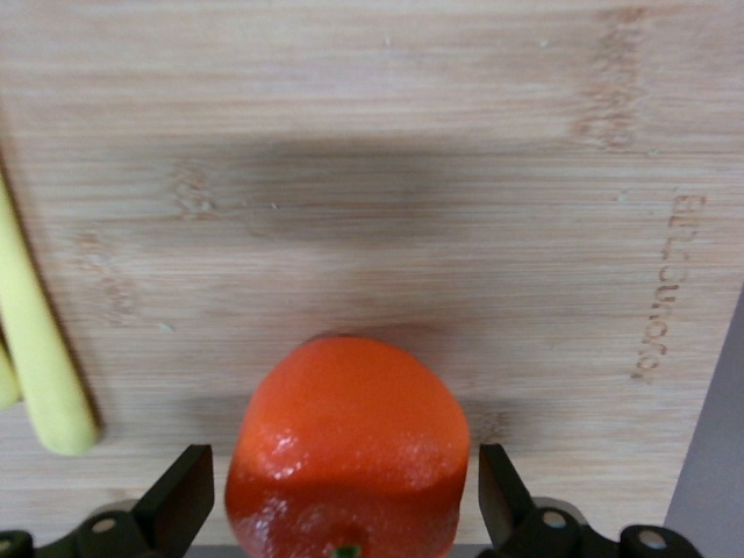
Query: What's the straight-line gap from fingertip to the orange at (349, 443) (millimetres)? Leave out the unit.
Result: 58
